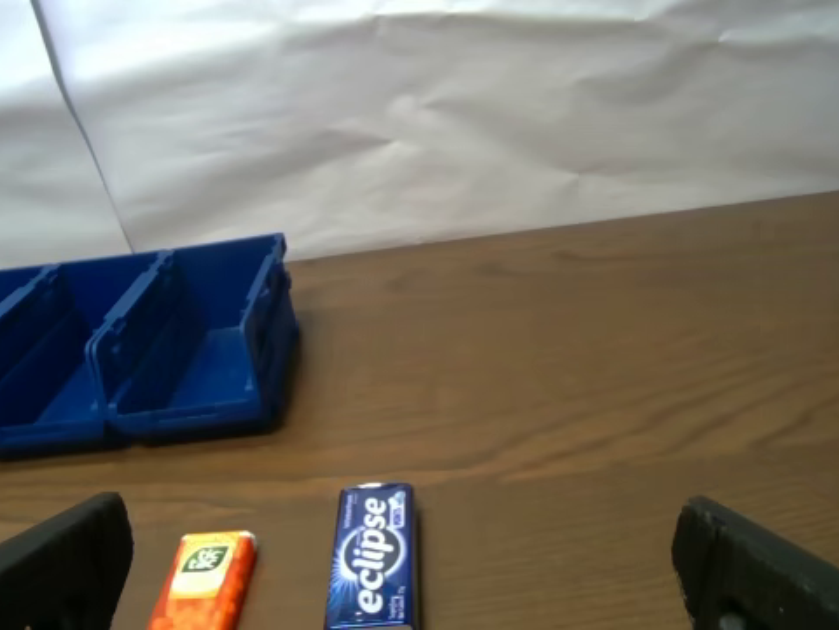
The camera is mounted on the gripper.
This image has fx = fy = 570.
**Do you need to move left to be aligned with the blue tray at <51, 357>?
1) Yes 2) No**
1

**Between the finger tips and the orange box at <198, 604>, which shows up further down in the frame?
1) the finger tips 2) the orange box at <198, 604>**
2

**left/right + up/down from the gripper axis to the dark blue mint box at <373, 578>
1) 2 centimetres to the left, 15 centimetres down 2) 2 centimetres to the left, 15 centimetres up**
1

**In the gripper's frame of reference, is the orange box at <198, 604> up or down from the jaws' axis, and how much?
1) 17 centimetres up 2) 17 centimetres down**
2

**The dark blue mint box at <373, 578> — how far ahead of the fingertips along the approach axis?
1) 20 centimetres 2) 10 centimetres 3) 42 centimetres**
2

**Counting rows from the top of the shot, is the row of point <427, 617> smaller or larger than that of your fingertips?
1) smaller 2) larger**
2

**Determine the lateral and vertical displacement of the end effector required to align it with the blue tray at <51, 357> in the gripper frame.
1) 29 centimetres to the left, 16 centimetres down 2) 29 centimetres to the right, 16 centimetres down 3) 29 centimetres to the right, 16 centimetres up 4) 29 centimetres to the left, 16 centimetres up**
1

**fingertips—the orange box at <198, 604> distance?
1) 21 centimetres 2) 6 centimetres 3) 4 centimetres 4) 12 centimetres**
1

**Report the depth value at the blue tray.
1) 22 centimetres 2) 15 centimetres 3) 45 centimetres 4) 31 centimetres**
3

